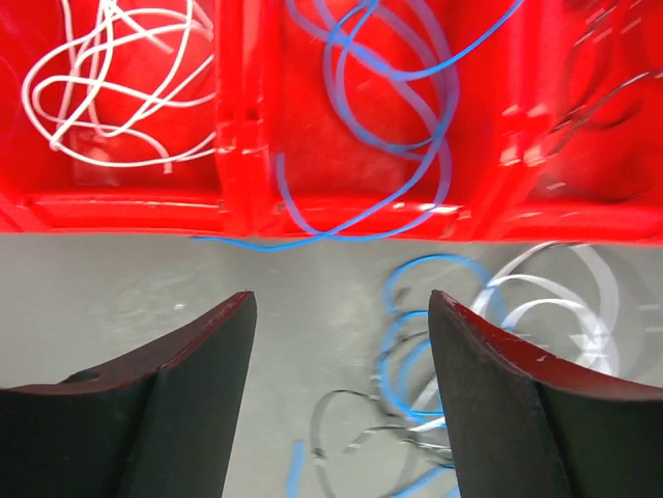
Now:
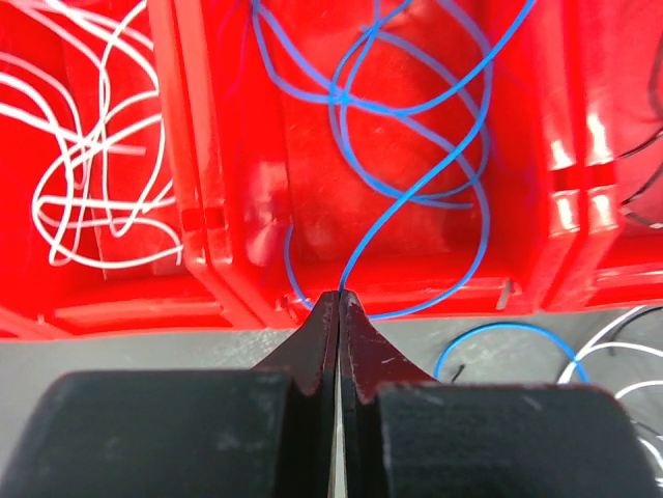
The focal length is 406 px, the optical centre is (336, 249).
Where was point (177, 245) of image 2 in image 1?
[164, 157]
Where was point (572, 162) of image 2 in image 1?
[520, 111]
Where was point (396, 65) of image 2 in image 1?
[384, 32]
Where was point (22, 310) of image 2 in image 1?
[3, 190]
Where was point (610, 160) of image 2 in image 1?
[546, 114]
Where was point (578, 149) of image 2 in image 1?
[525, 104]
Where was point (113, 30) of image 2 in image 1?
out of view
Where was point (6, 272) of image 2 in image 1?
out of view
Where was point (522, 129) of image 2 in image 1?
[487, 89]
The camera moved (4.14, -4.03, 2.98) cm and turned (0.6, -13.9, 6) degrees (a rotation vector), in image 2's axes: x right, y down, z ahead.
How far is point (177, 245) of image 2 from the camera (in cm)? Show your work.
Match in image 1: (164, 157)
Lens distortion: small
With the camera's turn undone = (164, 157) rotated by (-0.6, 13.9, -6) degrees = (264, 180)
Shift in x = 264 − 177 = 87 px
Pixels from centre = 264 − 336 = -72 px
Depth = (focal length × move right − pixels from centre × move ahead) ÷ shift = (406 × 4.14 − (-72) × 2.98) ÷ 87 = (1680.84 − (-214.56)) ÷ 87 = 1895.4 ÷ 87 = 21.8 cm
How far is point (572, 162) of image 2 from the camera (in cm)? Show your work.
Match in image 1: (520, 111)
Lens distortion: small
With the camera's turn undone = (520, 111) rotated by (-0.6, 13.9, -6) degrees = (636, 68)
Shift in y = 68 − 162 = -94 px
Pixels from centre = 68 − 249 = -181 px
Depth = (focal length × move down − pixels from centre × move ahead) ÷ shift = (406 × (-4.03) − (-181) × 2.98) ÷ (-94) = (-1636.18 − (-539.38)) ÷ (-94) = -1096.8 ÷ (-94) = 11.7 cm
